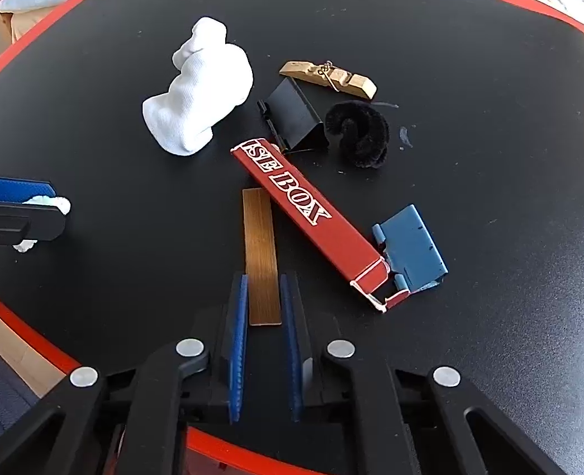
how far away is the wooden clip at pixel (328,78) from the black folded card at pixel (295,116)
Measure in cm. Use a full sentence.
The direct distance between the black folded card at pixel (295,116) and the wooden clip at pixel (328,78) works out to 4.2 cm.
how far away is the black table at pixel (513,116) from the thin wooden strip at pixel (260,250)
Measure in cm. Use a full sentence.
The direct distance between the thin wooden strip at pixel (260,250) and the black table at pixel (513,116) works out to 18.0 cm.
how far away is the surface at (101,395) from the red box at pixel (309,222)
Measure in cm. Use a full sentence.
The direct distance between the red box at pixel (309,222) and the surface at (101,395) works out to 9.2 cm.
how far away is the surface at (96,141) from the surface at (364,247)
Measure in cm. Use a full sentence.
The direct distance between the surface at (364,247) and the surface at (96,141) works out to 16.0 cm.
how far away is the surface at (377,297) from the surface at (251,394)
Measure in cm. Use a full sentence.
The direct distance between the surface at (251,394) and the surface at (377,297) works out to 5.9 cm.
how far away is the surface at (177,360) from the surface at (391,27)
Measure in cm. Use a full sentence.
The direct distance between the surface at (391,27) and the surface at (177,360) works out to 26.3 cm.
